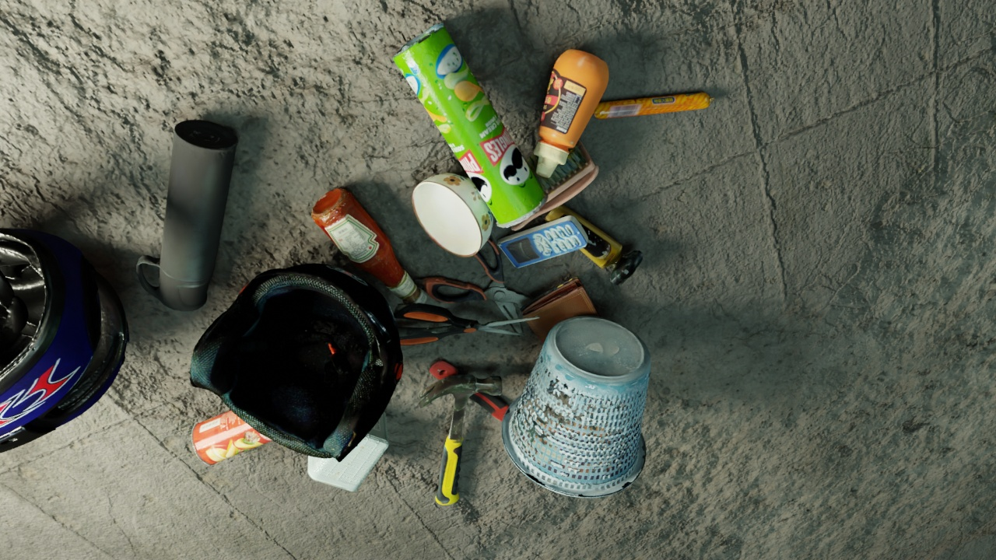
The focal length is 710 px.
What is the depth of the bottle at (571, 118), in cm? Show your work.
Opposite edges: (594, 55), (537, 175)
Real size parallel to the image plane ≈ 15.8 cm
Size in the image = √((594 - 537)² + (175 - 55)²) = 133 px
Distance from the camera = focal length × real size / size in the image = 710 × 15.8 / 133 = 84.3 cm
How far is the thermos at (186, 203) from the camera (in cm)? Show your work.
Opposite edges: (214, 122), (166, 306)
Real size parallel to the image plane ≈ 23.1 cm
Size in the image = √((214 - 166)² + (306 - 122)²) = 190 px
Distance from the camera = focal length × real size / size in the image = 710 × 23.1 / 190 = 86.3 cm
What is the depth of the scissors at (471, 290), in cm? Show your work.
Opposite edges: (474, 254), (520, 334)
Real size parallel to the image plane ≈ 13.5 cm
Size in the image = √((520 - 474)² + (334 - 254)²) = 92 px
Distance from the camera = focal length × real size / size in the image = 710 × 13.5 / 92 = 104.2 cm
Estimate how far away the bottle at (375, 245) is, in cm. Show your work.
Opposite edges: (323, 195), (414, 302)
Real size parallel to the image plane ≈ 18.7 cm
Size in the image = √((414 - 323)² + (302 - 195)²) = 140 px
Distance from the camera = focal length × real size / size in the image = 710 × 18.7 / 140 = 94.8 cm
